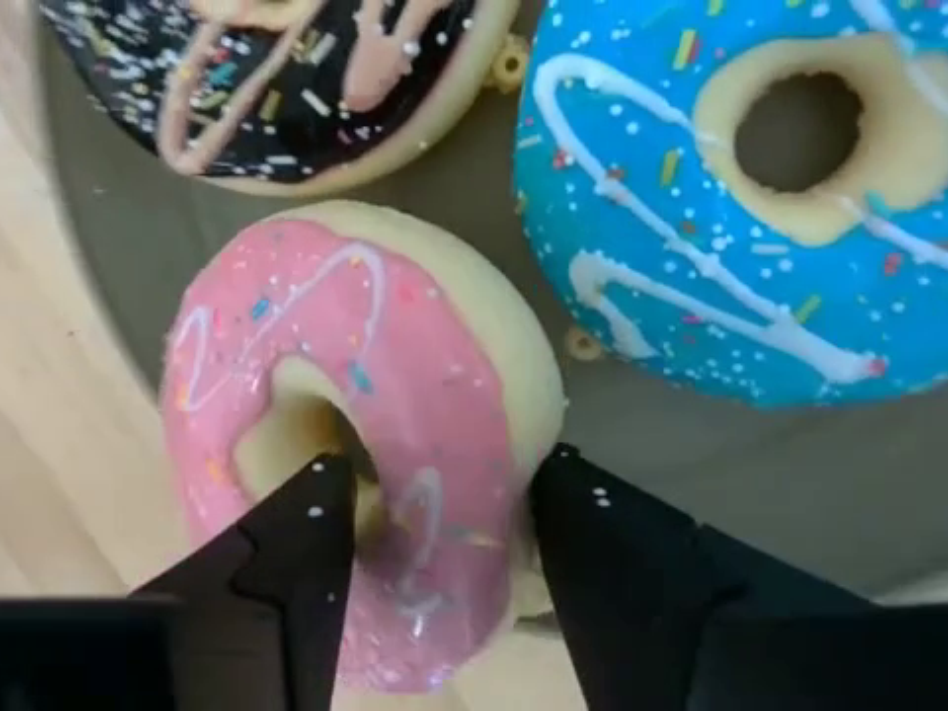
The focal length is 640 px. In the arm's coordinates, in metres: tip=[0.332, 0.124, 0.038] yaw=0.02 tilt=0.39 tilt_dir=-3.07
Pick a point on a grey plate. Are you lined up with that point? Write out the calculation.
Grey plate: at (123, 297)
Spot straight below the gripper: (442, 466)
Gap right in the image ≈ -0.101 m
Gap up in the image ≈ 0.009 m
Image right, in the arm's axes = (cos(yaw), sin(yaw)) = (cos(0.02), sin(0.02)) = (1.000, 0.020)
Image up, in the arm's axes = (-sin(yaw), cos(yaw)) = (-0.020, 1.000)
Move = gap right * image right + gap up * image up = -0.101 * (1.000, 0.020) + 0.009 * (-0.020, 1.000) = (-0.101, 0.007) m
Target = tip + move = (0.332, 0.124) + (-0.101, 0.007) = (0.231, 0.131) m
Length of the move = sqrt((-0.101)^2 + 0.007^2) = 0.101 m
Lined up (within 0.02 m)? 0.101 >= 0.02, so no
